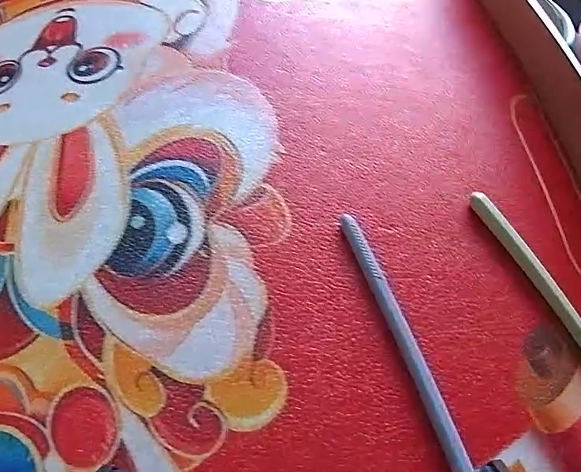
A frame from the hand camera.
the spot at (236, 309) z-depth (mm):
162
camera depth of the spot at (26, 121) (mm):
195
distance from camera to the spot at (68, 6) (mm):
244
the spot at (391, 61) distance to camera (mm):
245
the spot at (268, 252) camera distance (mm):
175
the spot at (370, 110) z-depth (mm):
222
the spot at (351, 4) z-depth (mm):
271
